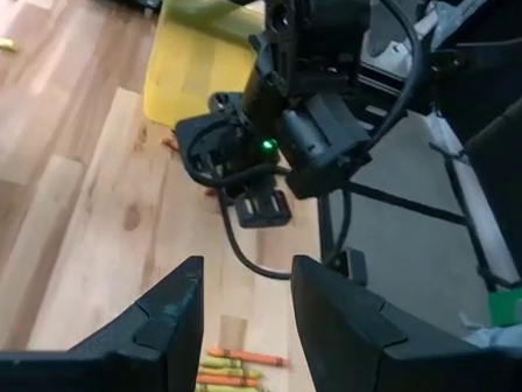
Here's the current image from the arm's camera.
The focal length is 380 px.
- How long is a straight line from the fingertips to the orange crayon at (223, 352)?
- around 31.4 cm
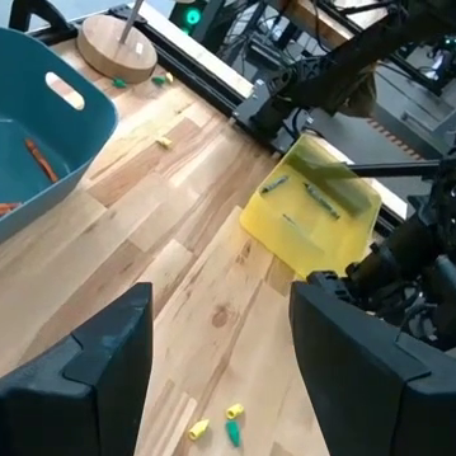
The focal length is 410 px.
- How long is a straight line from the fingertips to the green stub at (231, 426)?
- around 37.4 cm
